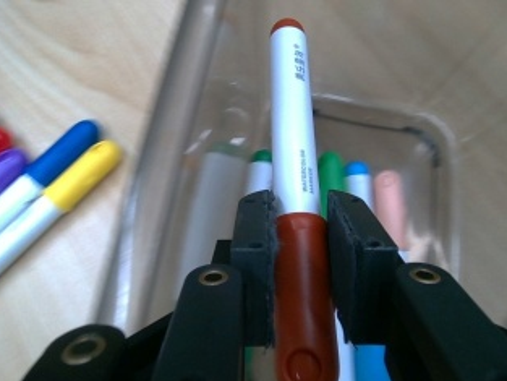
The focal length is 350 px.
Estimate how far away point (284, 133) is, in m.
0.11
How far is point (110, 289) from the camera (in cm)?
19.4
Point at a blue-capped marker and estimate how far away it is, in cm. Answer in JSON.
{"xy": [44, 169], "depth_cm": 19.4}
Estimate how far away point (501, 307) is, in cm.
20.4
